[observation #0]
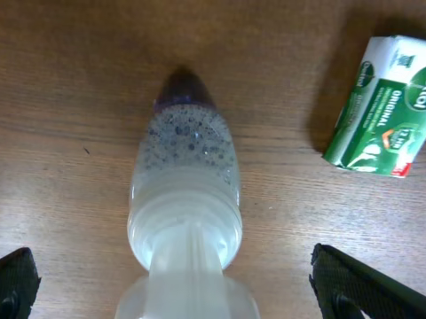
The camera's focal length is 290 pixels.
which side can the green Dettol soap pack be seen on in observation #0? Right.
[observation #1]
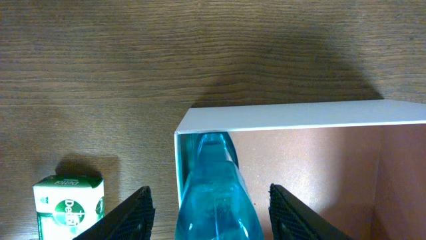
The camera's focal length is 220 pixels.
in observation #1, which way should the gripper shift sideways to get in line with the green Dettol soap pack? Left.
